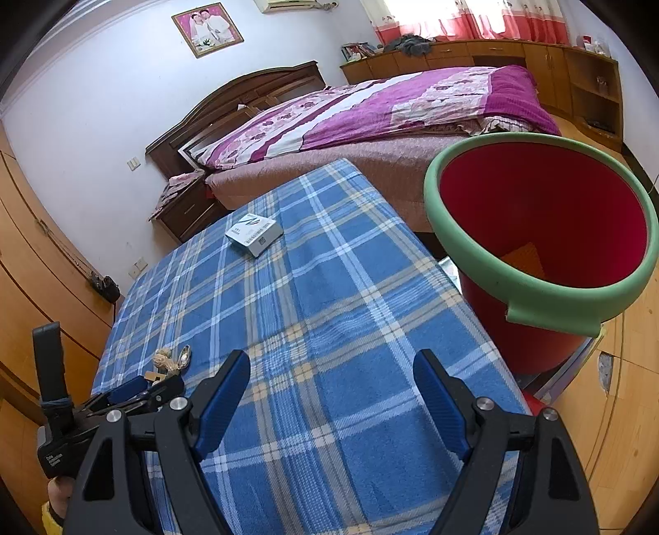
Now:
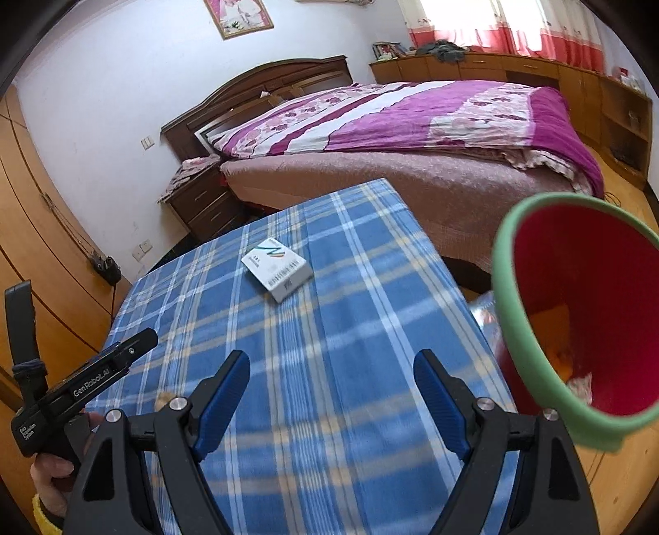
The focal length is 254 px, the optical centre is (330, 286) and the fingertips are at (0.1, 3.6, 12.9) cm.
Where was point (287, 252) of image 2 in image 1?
[261, 219]
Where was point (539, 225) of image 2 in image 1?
[472, 166]
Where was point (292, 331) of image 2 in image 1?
[266, 273]
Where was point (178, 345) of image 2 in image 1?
[174, 312]
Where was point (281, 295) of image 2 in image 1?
[258, 251]
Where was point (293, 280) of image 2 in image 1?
[266, 237]
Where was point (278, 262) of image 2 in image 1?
[254, 227]
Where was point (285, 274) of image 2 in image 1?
[259, 233]
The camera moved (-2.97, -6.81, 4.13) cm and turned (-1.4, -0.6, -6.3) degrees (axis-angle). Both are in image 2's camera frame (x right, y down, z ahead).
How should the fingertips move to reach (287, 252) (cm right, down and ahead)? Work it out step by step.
In image 1: (261, 219)
Lens distortion: too large to triangulate
Depth by eye ≈ 27.4 cm
Right of the camera = (x − centre x) × depth / focal length = (287 − 330) × 27.4 / 254 = -4.6 cm
Down from the camera = (y − centre y) × depth / focal length = (252 − 286) × 27.4 / 254 = -3.7 cm
From the fingertips = (right, down, depth) − fingertips = (-4.6, -3.7, 27.4) − (0.1, 3.6, 12.9) = (-4.7, -7.3, 14.5) cm
Would the fingertips close on that exact spot? no
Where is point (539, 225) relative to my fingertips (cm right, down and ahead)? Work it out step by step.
In image 1: (472, 166)
Lens distortion: too large to triangulate
Depth by eye ≈ 18.8 cm
Right of the camera ≈ 21.5 cm
Down from the camera ≈ -6.3 cm
From the fingertips = (right, down, depth) − fingertips = (21.5, -6.3, 18.8) − (0.1, 3.6, 12.9) = (21.4, -9.9, 5.9) cm
Would the fingertips close on that exact spot? no
